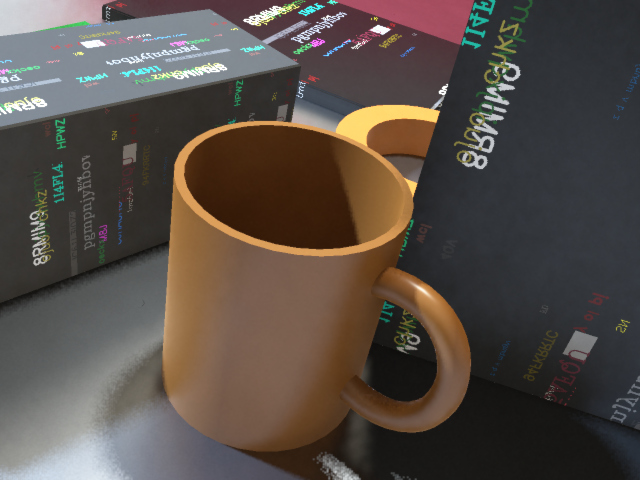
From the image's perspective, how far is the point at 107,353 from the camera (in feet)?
0.862

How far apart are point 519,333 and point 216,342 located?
0.122 metres

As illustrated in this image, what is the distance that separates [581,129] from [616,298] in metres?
0.067

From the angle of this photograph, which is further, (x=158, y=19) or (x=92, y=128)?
(x=158, y=19)

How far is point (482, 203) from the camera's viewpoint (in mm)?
243

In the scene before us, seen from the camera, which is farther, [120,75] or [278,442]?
[120,75]

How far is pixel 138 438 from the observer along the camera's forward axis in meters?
0.236

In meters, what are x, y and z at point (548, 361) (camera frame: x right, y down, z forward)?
(0.089, 0.047, 0.273)

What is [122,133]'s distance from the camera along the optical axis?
0.268 metres

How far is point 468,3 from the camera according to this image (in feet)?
2.312

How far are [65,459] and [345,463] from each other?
0.093 metres

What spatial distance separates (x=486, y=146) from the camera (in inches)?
9.09

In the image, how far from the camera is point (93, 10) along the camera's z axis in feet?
1.704

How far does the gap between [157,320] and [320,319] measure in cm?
10.0

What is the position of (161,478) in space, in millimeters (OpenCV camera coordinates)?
(-51, 77, 226)

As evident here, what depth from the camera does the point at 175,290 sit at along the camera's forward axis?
0.726 ft

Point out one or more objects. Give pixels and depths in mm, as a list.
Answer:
- mug (286, 308): 200 mm

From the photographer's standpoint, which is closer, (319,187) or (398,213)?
(398,213)
